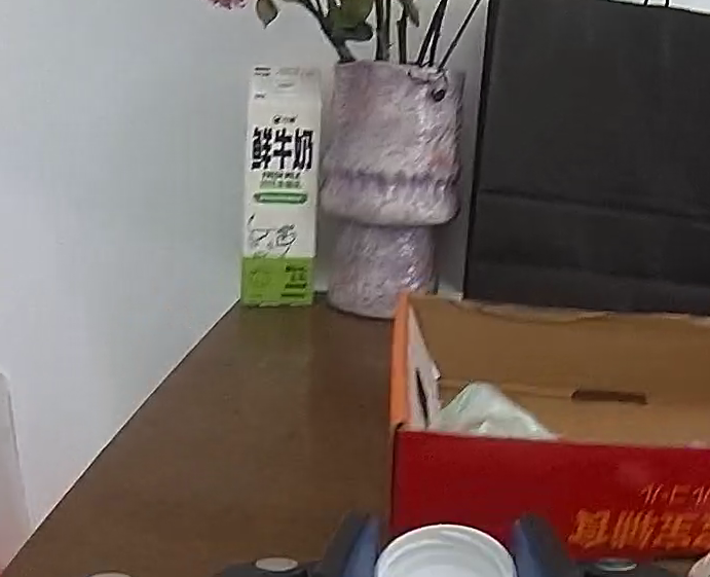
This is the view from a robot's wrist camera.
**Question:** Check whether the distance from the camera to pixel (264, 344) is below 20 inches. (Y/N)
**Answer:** N

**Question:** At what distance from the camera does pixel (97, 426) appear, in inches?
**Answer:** 37.7 inches

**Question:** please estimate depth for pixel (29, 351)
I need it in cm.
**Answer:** 94.4 centimetres

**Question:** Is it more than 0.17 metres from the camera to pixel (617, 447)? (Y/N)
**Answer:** Y

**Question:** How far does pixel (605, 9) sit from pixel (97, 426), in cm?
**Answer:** 77.8 centimetres

